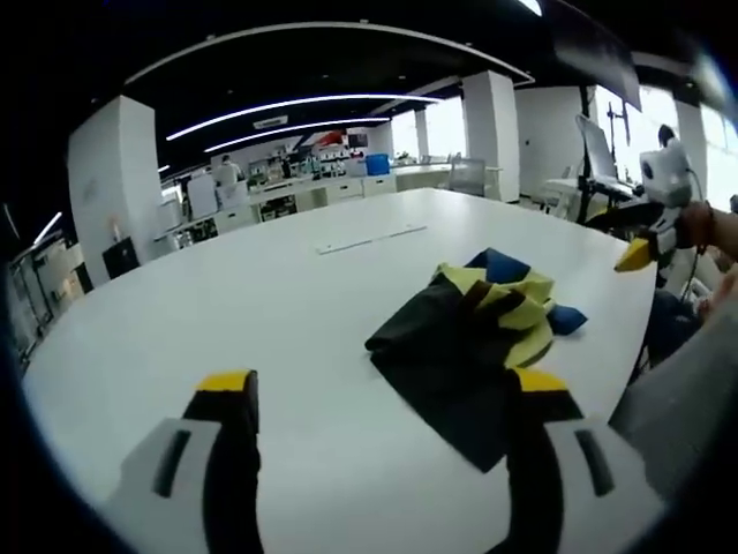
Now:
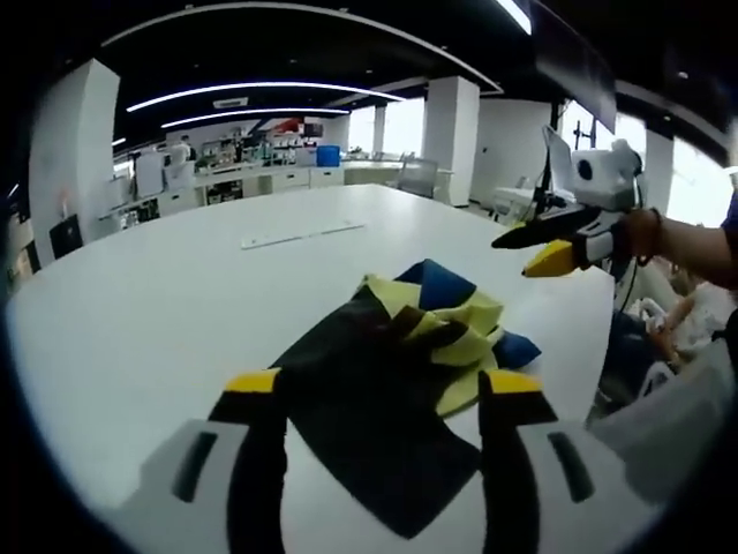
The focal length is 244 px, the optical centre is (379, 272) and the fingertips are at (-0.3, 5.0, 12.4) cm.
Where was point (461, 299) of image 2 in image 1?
[519, 276]
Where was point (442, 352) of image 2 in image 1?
[506, 317]
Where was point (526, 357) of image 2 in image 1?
[574, 323]
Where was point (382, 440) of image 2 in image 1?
[462, 390]
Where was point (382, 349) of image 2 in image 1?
[458, 318]
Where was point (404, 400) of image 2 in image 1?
[478, 357]
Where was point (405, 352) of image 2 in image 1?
[477, 320]
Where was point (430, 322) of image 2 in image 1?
[497, 291]
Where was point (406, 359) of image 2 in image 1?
[478, 325]
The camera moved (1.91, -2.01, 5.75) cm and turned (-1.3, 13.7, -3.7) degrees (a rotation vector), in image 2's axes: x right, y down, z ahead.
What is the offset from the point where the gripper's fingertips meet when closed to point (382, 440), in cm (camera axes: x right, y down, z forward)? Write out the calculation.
Same point in image 1: (462, 390)
Lens distortion: too large to triangulate
Depth ≈ 15.4 cm
Right of the camera ≈ 0.2 cm
Down from the camera ≈ 12.8 cm
From the fingertips = (right, down, depth) − fingertips = (0.2, 12.8, 15.4) − (-0.3, 5.0, 12.4) = (0.5, 7.8, 3.0) cm
Between the fingers? no
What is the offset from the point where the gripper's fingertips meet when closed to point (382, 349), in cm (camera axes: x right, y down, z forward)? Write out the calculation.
Same point in image 1: (458, 318)
Lens distortion: small
With the camera's turn undone = (458, 318) rotated by (1.3, -13.7, 3.7) degrees = (394, 313)
Parallax in y = 313 − 349 = -36 px
Pixels from centre = 313 − 272 = 41 px
Depth = (focal length × move down − pixels from centre × move ahead) / parallax = (244 × (-2.01) − 41 × 5.75) / (-36) = (-490.44 − 235.75) / (-36) = -726.19 / (-36) = 20.2 cm
Right of the camera ≈ 0.2 cm
Down from the camera ≈ 6.6 cm
From the fingertips = (right, down, depth) − fingertips = (0.2, 6.6, 20.2) − (-0.3, 5.0, 12.4) = (0.5, 1.6, 7.8) cm
Between the fingers? no
